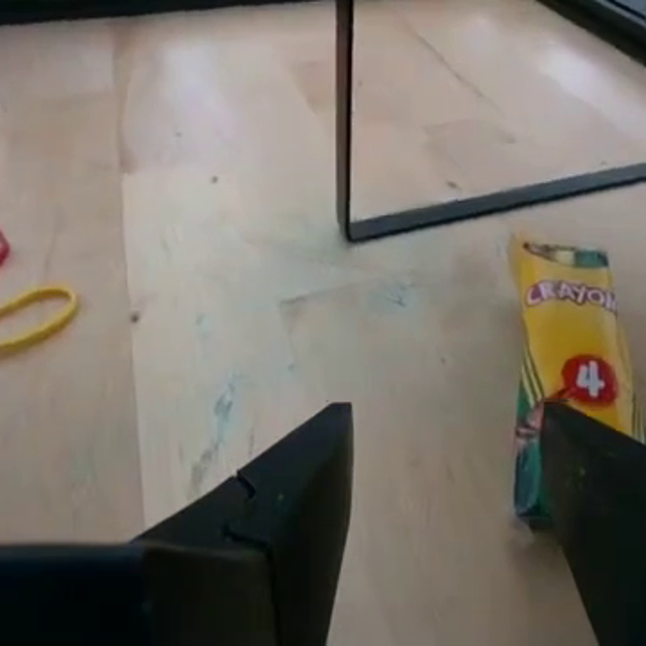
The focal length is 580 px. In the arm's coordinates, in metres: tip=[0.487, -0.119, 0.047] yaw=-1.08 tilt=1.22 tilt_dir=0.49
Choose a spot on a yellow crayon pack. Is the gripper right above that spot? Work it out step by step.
Yellow crayon pack: at (575, 368)
Where the gripper would land: (430, 542)
Offset right in the picture ≈ 0.038 m
Offset up in the picture ≈ 0.034 m
Picture right, in the arm's axes = (cos(yaw), sin(yaw)) = (cos(-1.08), sin(-1.08)) = (0.471, -0.882)
Picture up, in the arm's axes = (-sin(yaw), cos(yaw)) = (0.882, 0.471)
Move = offset right · picture right + offset up · picture up = 0.038 · (0.471, -0.882) + 0.034 · (0.882, 0.471) = (0.048, -0.018) m
Goal = tip + move = (0.487, -0.119) + (0.048, -0.018) = (0.535, -0.137) m
Distance to move = √(0.048² + (-0.018)²) = 0.051 m
Lined up (within 0.02 m)? 0.051 ≥ 0.02, so no
